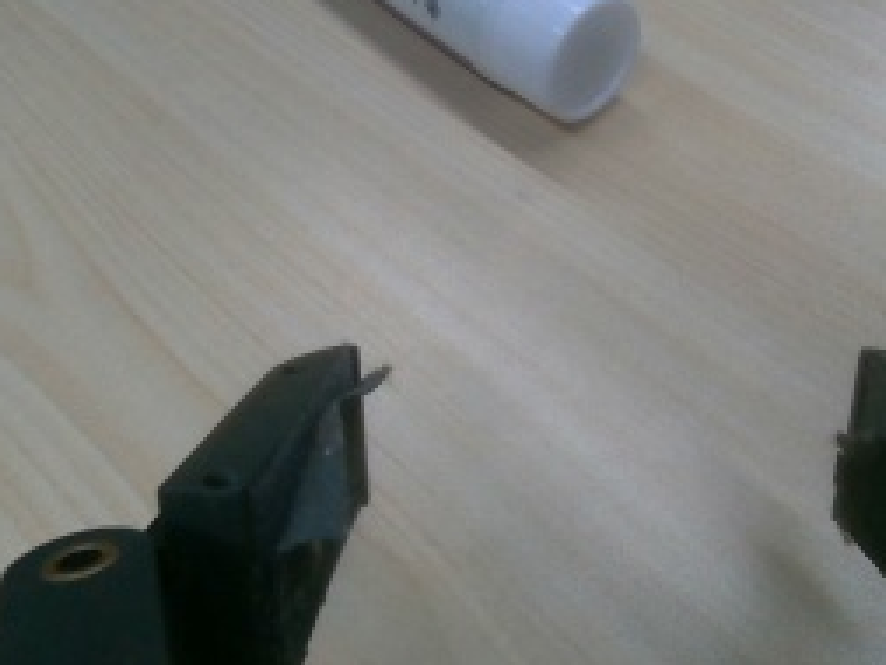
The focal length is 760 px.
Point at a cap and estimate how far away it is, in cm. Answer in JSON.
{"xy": [558, 50], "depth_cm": 14.8}
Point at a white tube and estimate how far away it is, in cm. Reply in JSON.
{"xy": [516, 8], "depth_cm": 14.9}
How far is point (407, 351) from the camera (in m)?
0.145
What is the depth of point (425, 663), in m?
0.118
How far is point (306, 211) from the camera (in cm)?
16.2
